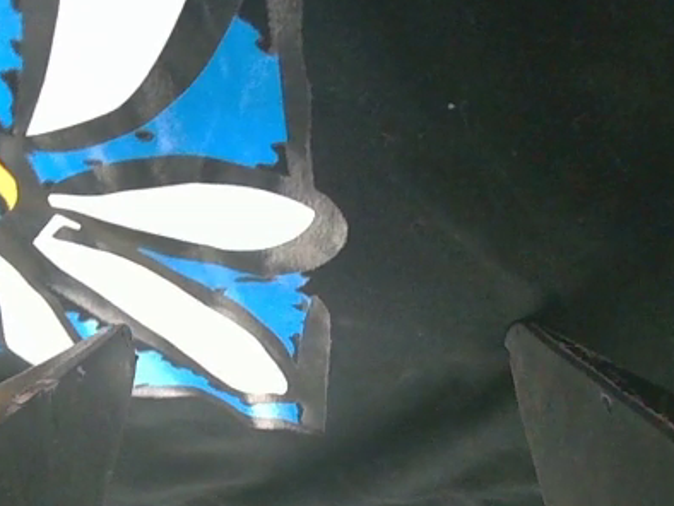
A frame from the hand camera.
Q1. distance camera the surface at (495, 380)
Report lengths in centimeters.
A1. 16.6

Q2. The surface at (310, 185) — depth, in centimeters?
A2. 14.2

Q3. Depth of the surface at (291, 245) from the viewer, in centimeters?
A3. 15.4

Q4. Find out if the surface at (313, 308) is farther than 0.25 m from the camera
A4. no

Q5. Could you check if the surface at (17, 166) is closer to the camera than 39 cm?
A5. yes

